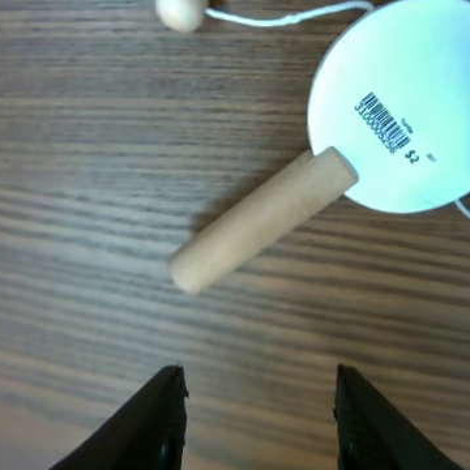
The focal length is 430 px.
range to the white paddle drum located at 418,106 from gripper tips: 7 centimeters
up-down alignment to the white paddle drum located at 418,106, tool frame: up by 6 centimeters
